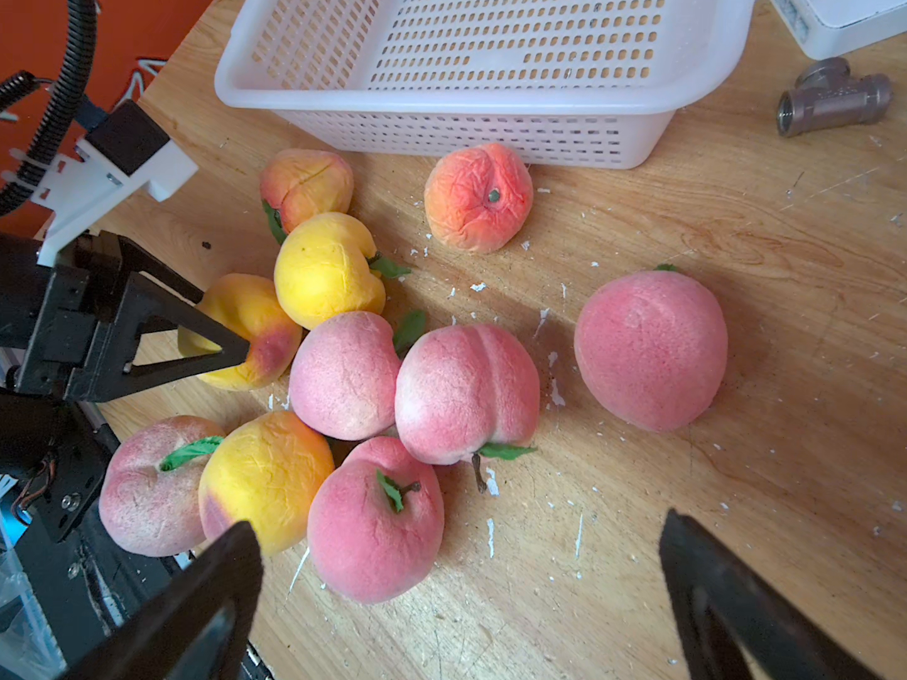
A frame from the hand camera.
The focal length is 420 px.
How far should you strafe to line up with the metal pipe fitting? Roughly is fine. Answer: Right by 212 mm.
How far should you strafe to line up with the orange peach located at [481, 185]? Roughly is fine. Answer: Right by 10 mm.
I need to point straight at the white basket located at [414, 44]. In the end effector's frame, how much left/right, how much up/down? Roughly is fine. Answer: Left by 50 mm; up by 113 mm.
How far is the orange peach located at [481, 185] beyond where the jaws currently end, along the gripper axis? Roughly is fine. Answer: 200 mm.
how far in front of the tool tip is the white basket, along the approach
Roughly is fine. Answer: 406 mm.
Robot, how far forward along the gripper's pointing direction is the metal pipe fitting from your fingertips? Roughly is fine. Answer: 208 mm.
